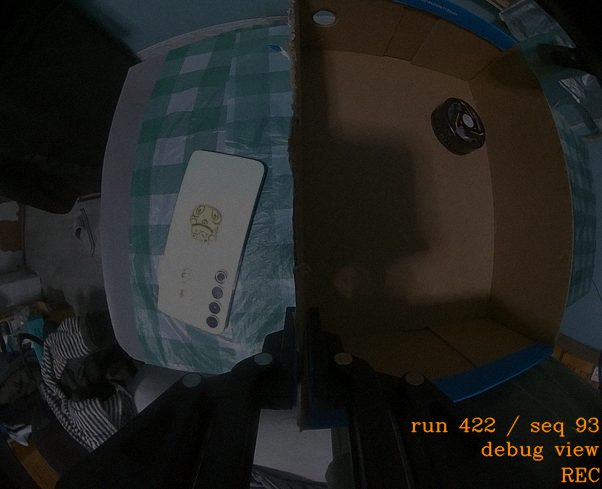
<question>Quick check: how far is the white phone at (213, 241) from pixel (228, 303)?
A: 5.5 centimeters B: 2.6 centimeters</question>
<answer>A: 5.5 centimeters</answer>
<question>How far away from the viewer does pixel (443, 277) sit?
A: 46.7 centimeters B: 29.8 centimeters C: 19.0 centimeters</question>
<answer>C: 19.0 centimeters</answer>
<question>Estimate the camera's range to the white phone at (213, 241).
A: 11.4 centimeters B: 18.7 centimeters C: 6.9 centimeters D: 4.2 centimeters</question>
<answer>B: 18.7 centimeters</answer>
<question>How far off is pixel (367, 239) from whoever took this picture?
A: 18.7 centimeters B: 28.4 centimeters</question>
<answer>A: 18.7 centimeters</answer>
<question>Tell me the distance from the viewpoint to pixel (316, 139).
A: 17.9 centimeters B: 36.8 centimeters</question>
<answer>A: 17.9 centimeters</answer>
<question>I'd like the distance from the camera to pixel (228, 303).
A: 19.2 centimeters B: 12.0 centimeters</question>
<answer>A: 19.2 centimeters</answer>
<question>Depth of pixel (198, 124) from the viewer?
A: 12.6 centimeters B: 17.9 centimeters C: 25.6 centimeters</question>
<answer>B: 17.9 centimeters</answer>
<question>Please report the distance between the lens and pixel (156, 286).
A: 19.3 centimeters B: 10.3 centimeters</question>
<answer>A: 19.3 centimeters</answer>
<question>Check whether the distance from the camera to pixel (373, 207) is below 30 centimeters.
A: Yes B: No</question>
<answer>A: Yes</answer>
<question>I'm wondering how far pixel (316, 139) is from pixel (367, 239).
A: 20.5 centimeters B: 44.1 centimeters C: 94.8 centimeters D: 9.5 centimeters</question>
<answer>D: 9.5 centimeters</answer>
